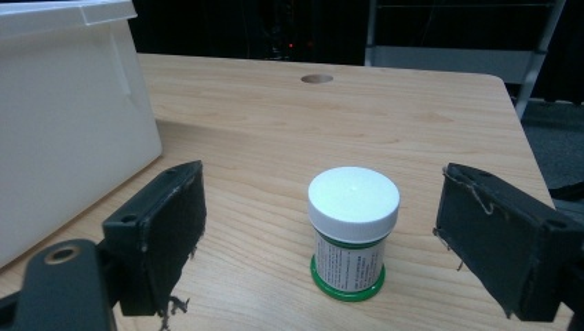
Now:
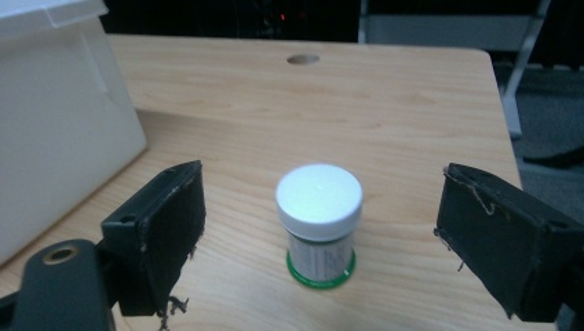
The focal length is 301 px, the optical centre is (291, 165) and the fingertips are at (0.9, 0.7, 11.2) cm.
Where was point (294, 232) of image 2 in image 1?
[327, 233]
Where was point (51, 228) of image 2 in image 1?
[61, 229]
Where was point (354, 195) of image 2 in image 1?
[392, 196]
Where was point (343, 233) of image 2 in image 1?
[381, 236]
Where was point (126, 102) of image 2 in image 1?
[146, 107]
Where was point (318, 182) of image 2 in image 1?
[353, 182]
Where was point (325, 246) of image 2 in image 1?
[360, 251]
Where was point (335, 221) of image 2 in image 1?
[373, 222]
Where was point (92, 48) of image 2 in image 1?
[120, 50]
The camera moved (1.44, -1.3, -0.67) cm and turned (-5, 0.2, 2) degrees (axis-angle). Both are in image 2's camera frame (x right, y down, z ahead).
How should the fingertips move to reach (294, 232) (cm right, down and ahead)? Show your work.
In image 1: (327, 233)
Lens distortion: small
Corrected for the turn = (327, 233) rotated by (5, -0.2, -2) degrees = (327, 205)
Parallax in x = 327 − 294 = 33 px
Pixels from centre = 327 − 291 = 36 px
Depth = (focal length × move right − pixels from centre × move ahead) ÷ parallax = (301 × 1.44 − 36 × (-0.67)) ÷ 33 = (433.44 − (-24.12)) ÷ 33 = 457.56 ÷ 33 = 13.9 cm
Right of the camera = (x − centre x) × depth ÷ focal length = (294 − 291) × 13.9 ÷ 301 = 0.1 cm
Down from the camera = (y − centre y) × depth ÷ focal length = (232 − 165) × 13.9 ÷ 301 = 3.1 cm
Offset = (right, down, depth) − fingertips = (0.1, 3.1, 13.9) − (0.9, 0.7, 11.2) = (-0.8, 2.4, 2.7) cm
Between the fingers? no
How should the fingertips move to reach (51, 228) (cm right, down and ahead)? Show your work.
In image 1: (61, 229)
Lens distortion: small
Corrected for the turn = (61, 229) rotated by (5, -0.2, -2) degrees = (65, 210)
Parallax in y = 210 − 228 = -18 px
Pixels from centre = 210 − 165 = 45 px
Depth = (focal length × move down − pixels from centre × move ahead) ÷ parallax = (301 × (-1.3) − 45 × (-0.67)) ÷ (-18) = (-391.3 − (-30.15)) ÷ (-18) = -361.15 ÷ (-18) = 20.1 cm
Right of the camera ≈ -16.2 cm
Down from the camera ≈ 4.3 cm
Offset = (right, down, depth) − fingertips = (-16.2, 4.3, 20.1) − (0.9, 0.7, 11.2) = (-17.1, 3.6, 8.9) cm
Between the fingers? no
